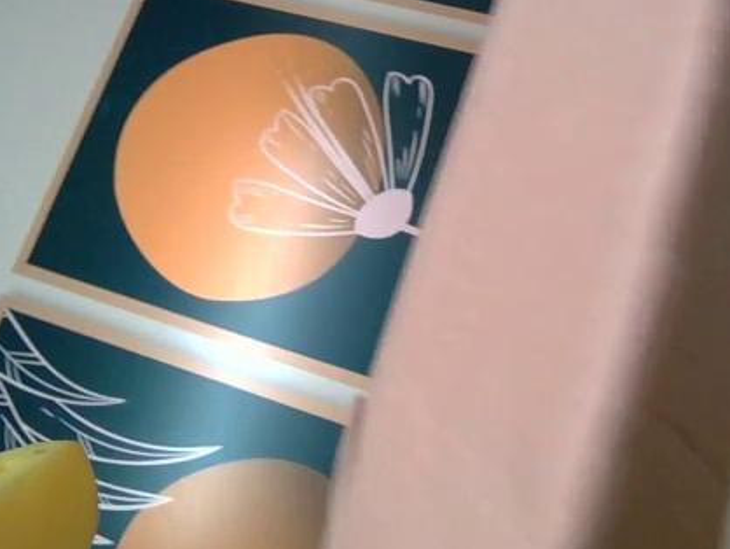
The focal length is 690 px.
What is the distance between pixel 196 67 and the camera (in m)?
0.68

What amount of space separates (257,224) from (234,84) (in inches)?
5.74

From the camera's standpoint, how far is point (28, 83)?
720 millimetres

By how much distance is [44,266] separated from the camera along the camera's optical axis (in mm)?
672

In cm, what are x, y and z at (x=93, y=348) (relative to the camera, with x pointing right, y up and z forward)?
(-24.3, -6.6, 64.5)

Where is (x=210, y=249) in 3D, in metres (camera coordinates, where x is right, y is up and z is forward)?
(-0.140, 0.024, 0.641)

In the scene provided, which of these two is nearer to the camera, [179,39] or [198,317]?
[198,317]

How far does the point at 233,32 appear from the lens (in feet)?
2.24

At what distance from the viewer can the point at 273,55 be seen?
0.67 metres

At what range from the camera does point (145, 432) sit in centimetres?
61.8

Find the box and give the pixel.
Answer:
(629, 243)

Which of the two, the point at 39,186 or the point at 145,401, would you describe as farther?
the point at 39,186

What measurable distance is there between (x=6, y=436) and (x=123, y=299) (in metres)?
0.15

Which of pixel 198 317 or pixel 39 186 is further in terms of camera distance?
pixel 39 186

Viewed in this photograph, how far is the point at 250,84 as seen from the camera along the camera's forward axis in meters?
0.67

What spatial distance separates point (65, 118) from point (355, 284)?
0.35 metres

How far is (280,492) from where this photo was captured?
0.58 m

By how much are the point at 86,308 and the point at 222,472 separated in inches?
7.86
